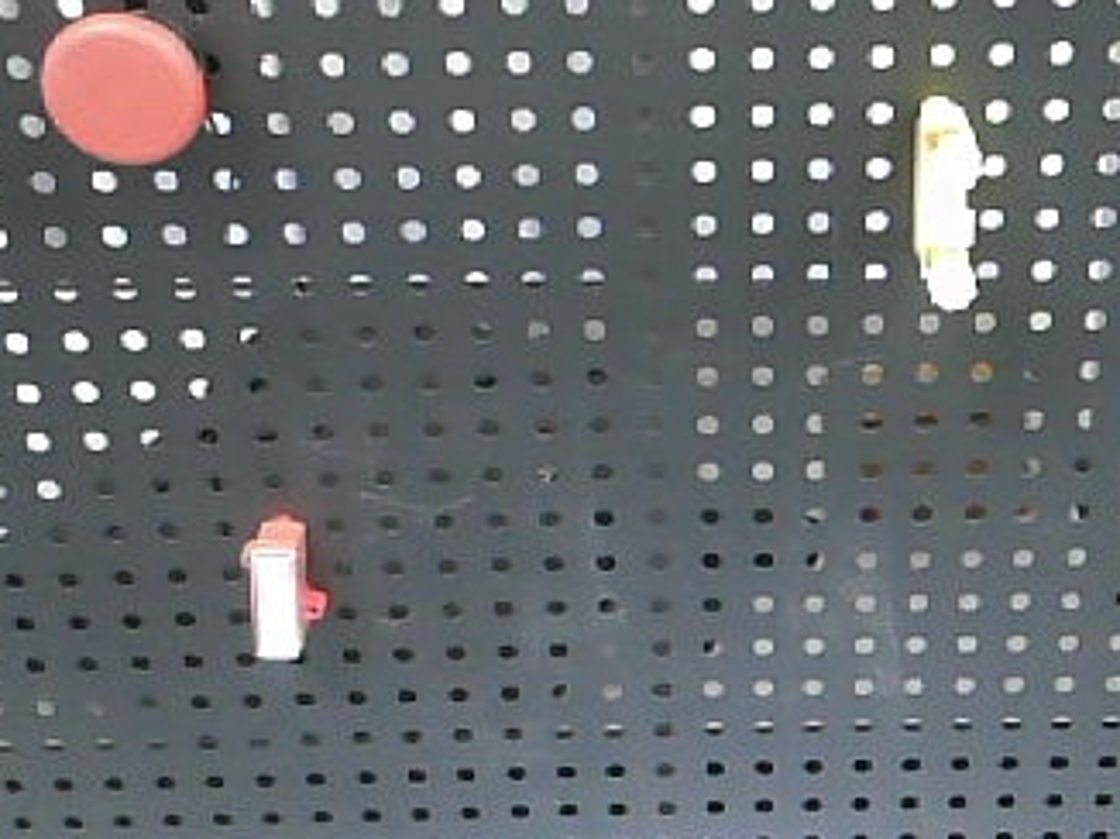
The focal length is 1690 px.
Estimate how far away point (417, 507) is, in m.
0.498
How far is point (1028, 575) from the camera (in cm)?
51.3
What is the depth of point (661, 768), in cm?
54.4
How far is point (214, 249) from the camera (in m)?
0.458
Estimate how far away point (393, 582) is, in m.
0.509
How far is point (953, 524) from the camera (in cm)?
50.5
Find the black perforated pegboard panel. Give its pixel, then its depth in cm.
(407, 259), 46.2 cm
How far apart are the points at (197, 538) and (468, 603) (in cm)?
8.2
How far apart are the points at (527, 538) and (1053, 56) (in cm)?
20.7
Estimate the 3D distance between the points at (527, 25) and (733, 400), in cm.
12.4
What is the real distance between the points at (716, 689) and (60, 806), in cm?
21.6
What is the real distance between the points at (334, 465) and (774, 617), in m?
0.140
